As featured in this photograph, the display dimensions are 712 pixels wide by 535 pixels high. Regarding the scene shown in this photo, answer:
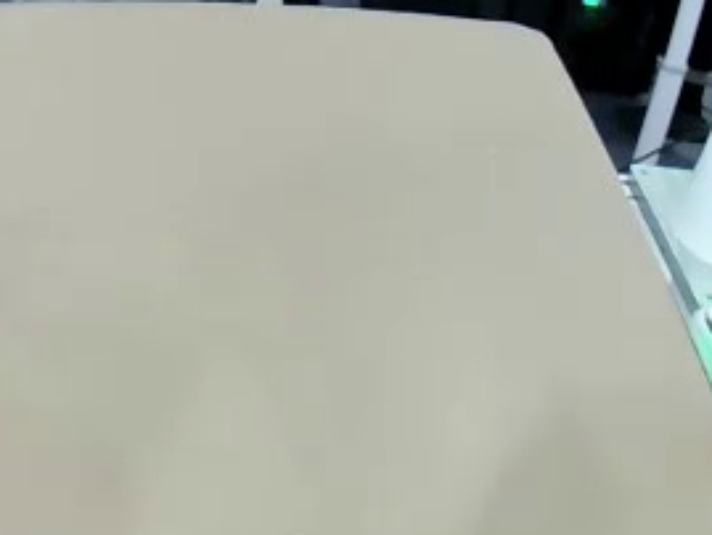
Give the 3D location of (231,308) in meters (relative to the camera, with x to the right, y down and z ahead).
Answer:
(-0.076, 0.025, 0.588)

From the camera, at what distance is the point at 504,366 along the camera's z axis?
573 mm

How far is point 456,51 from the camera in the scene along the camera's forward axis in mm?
919

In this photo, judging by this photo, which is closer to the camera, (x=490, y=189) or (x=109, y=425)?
(x=109, y=425)

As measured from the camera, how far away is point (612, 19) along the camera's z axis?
219.9 centimetres

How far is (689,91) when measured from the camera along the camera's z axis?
264.9 centimetres

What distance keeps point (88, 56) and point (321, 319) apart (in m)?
0.408

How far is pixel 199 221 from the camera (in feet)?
2.155

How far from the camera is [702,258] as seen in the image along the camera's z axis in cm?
91.1

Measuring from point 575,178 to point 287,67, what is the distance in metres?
0.274

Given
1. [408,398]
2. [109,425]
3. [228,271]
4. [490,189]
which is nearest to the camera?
[109,425]

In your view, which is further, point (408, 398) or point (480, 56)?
point (480, 56)

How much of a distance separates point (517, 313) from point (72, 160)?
34.8cm

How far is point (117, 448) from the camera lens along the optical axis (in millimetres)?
488

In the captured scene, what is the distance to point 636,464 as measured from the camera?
0.522 m

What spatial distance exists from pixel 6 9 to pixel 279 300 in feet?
1.774

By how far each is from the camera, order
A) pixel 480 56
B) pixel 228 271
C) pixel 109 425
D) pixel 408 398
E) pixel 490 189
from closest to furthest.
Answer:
1. pixel 109 425
2. pixel 408 398
3. pixel 228 271
4. pixel 490 189
5. pixel 480 56

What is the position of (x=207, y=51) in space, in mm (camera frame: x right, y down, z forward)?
(-132, -201, 868)

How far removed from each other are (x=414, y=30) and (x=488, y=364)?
476 mm

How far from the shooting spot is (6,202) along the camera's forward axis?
655mm

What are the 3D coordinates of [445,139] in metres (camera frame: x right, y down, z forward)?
(0.074, -0.105, 0.779)

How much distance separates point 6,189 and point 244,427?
29.1 centimetres

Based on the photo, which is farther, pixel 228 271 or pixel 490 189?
pixel 490 189
